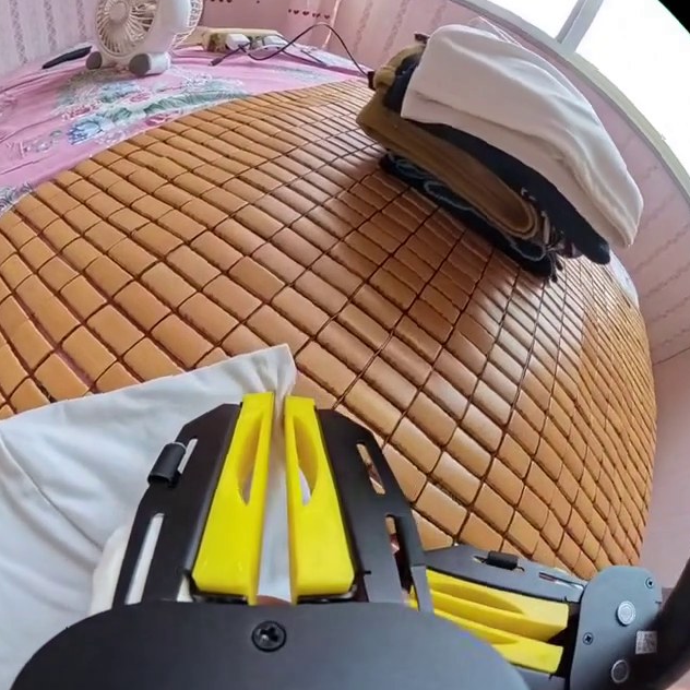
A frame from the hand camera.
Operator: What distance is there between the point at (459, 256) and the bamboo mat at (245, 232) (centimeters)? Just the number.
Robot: 18.7
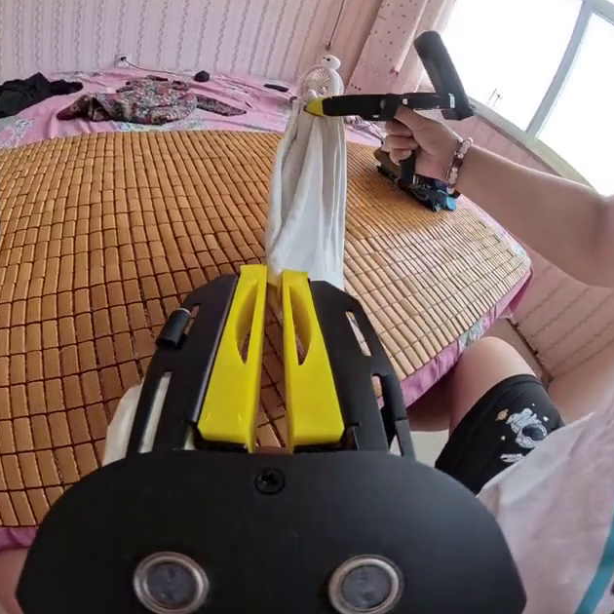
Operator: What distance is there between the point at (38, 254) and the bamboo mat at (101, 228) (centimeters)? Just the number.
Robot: 10.9
